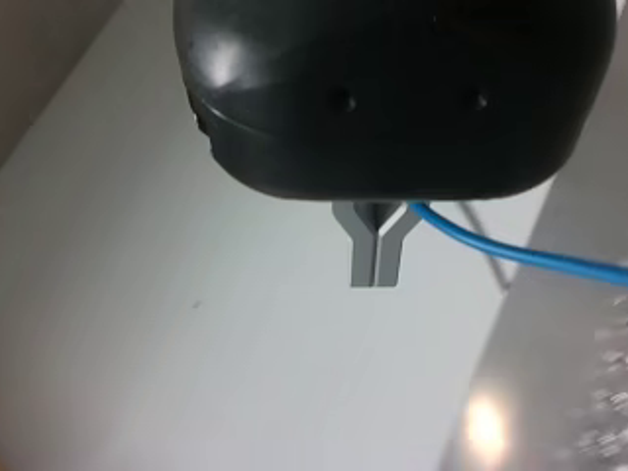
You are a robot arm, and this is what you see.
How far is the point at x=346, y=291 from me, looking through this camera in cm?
120.3

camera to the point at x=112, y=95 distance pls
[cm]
207.1

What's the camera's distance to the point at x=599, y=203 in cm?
31.2

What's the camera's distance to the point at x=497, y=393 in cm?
28.3

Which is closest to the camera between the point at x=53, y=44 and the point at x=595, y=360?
point at x=595, y=360

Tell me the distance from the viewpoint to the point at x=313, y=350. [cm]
116.8

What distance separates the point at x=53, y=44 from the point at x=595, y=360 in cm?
235.7

